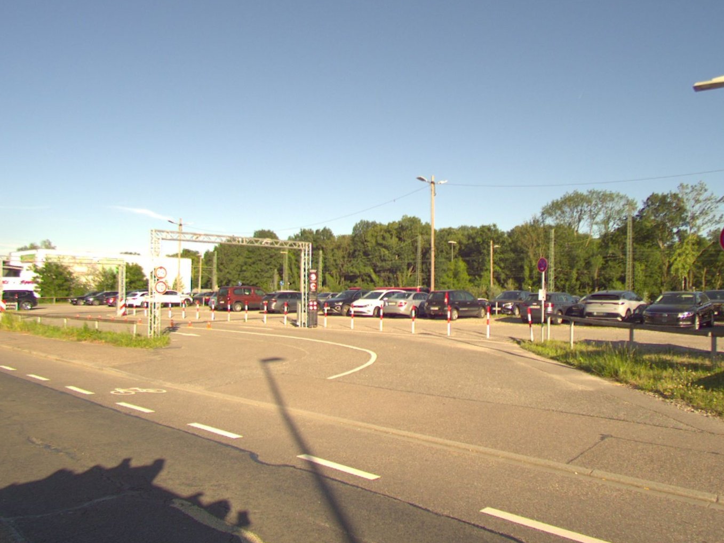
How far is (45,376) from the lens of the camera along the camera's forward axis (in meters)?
11.0

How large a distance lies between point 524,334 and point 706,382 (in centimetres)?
1158

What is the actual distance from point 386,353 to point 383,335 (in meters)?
5.50

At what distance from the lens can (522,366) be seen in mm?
11420

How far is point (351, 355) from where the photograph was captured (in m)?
13.9

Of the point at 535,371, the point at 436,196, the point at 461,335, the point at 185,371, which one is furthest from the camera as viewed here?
the point at 436,196

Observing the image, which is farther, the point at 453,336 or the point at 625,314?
the point at 625,314

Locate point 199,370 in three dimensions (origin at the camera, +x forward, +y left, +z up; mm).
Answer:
(11744, 3552, -2125)

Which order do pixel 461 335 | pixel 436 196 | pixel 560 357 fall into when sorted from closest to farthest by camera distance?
pixel 560 357, pixel 461 335, pixel 436 196

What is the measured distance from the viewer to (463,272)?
5607 cm

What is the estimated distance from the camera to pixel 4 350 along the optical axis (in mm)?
16879

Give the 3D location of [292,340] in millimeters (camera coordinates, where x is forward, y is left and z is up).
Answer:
(17900, 2320, -2231)

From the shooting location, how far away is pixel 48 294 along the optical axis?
64645mm

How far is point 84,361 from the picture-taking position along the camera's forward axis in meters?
13.7

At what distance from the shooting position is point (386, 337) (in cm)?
1894

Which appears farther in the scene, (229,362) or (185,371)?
(229,362)

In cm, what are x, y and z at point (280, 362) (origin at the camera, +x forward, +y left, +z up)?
(1296, 197, -215)

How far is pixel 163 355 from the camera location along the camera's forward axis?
14.3 m

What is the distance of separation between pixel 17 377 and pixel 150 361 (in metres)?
3.11

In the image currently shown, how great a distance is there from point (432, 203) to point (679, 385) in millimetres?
25220

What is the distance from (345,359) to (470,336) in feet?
22.5

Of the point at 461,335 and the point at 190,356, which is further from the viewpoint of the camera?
the point at 461,335

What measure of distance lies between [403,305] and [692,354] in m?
16.8
